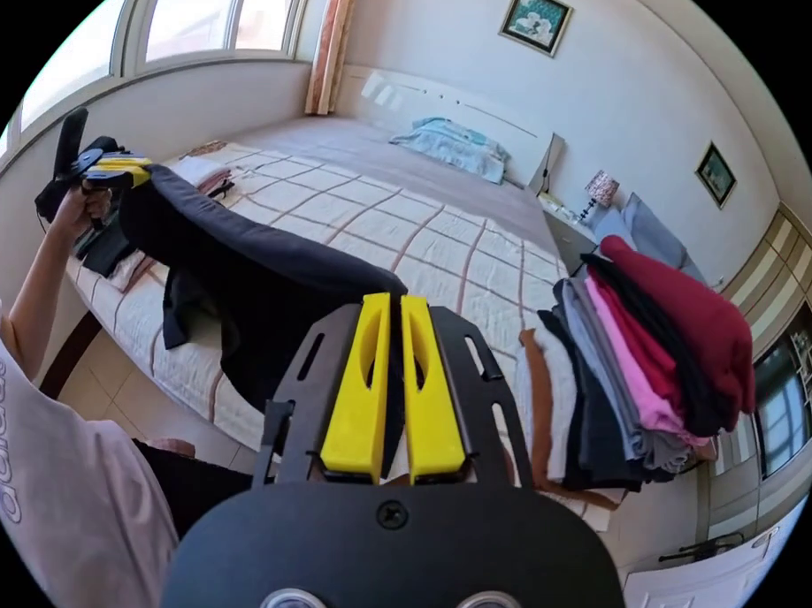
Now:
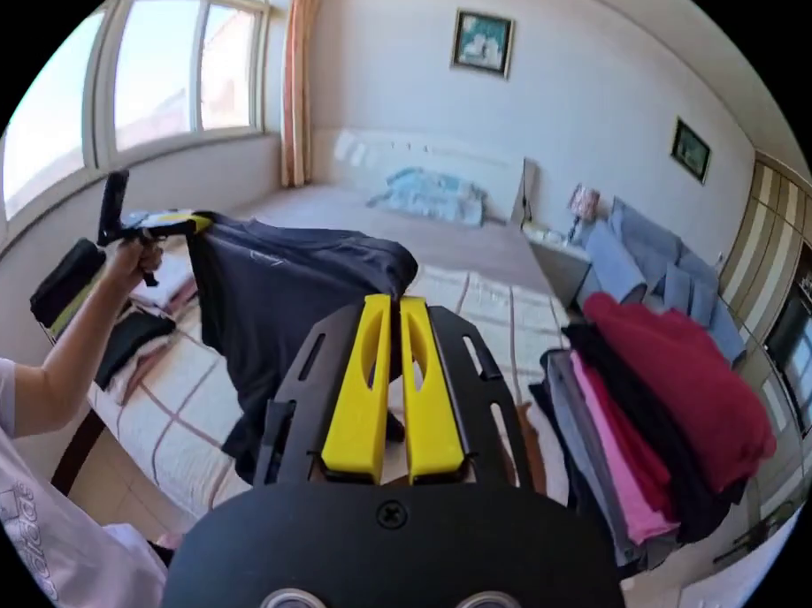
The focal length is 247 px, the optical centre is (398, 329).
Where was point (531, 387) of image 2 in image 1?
[539, 313]
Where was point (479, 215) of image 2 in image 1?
[500, 174]
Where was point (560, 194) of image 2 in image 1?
[580, 175]
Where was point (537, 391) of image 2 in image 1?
[546, 315]
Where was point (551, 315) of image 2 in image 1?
[556, 273]
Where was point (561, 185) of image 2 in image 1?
[583, 166]
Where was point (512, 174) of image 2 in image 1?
[538, 145]
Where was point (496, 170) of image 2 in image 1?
[524, 137]
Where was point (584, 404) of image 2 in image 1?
[596, 314]
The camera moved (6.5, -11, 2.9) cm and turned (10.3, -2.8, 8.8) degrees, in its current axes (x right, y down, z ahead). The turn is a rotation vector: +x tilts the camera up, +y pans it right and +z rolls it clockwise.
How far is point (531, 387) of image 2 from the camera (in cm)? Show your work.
In image 1: (539, 313)
Lens distortion: too large to triangulate
Depth by eye: about 43.9 cm
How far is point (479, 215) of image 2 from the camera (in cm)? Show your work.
In image 1: (500, 174)
Lens distortion: too large to triangulate
Depth by eye: about 150.4 cm
